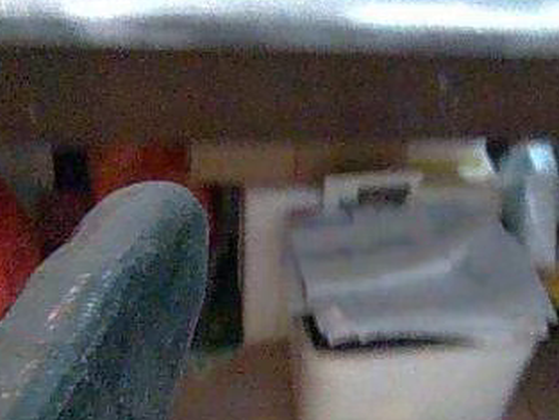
Query: Tell me how far into the scene the white box near (397, 333) sits, measured from the camera. Measure in millimeters. Leave out the unit.
Result: 842
Query: Please estimate how far the surface at (361, 399) lies from the white box near (397, 333). Measure in millimeters. Leave out the unit.
Result: 114
Query: Find the depth of the surface at (15, 72). Measure in millimeters. Leave out the unit.
Result: 368
Query: Need to know the nearer one: the surface at (361, 399) or the surface at (549, 31).
Result: surface at (549, 31)
Query: Work out how far the surface at (216, 199) is from the camera's viewpoint. Measure in millimeters. Leave out the unit.
Result: 983
Query: depth of the surface at (313, 50)
Measure in millimeters. Leave out the unit.
Result: 373
Query: Checking: how far is the surface at (425, 6) from my camera right now (millimeters)? Leave out the unit.
Result: 406
